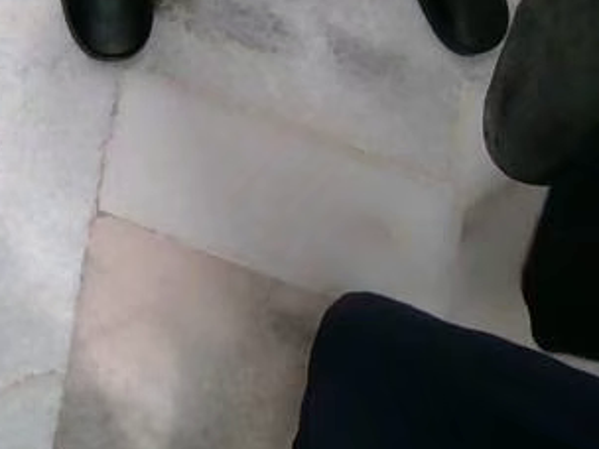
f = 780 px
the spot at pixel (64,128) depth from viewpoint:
56 centimeters
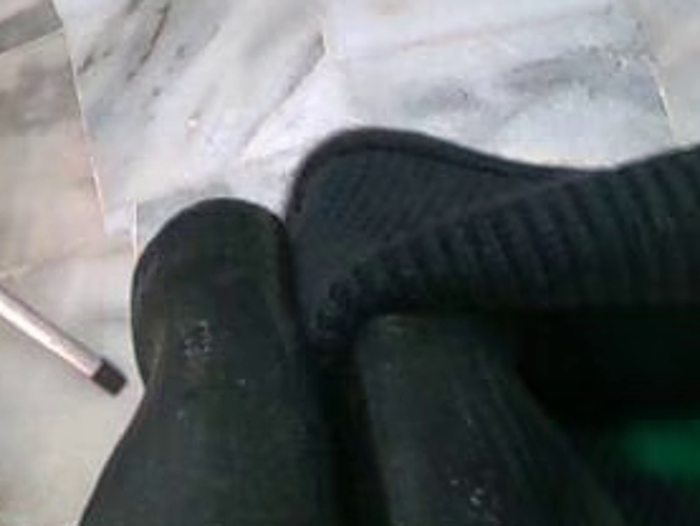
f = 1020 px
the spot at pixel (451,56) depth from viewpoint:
97 centimeters
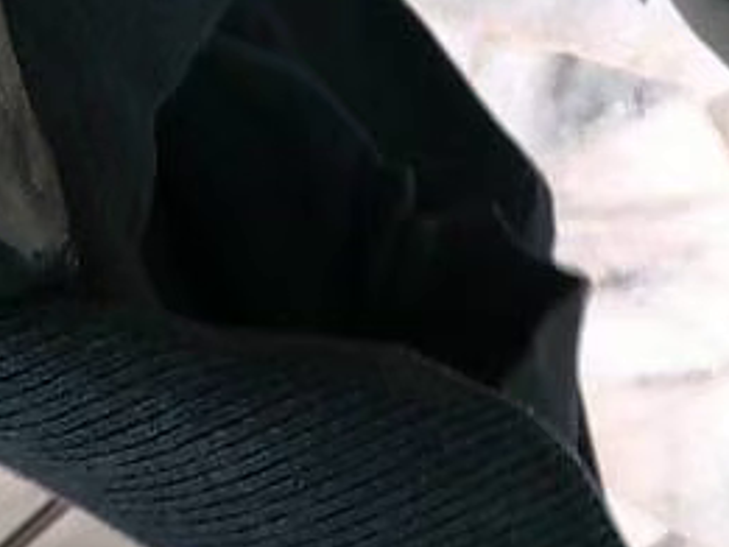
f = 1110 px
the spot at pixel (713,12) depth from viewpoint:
39 centimeters
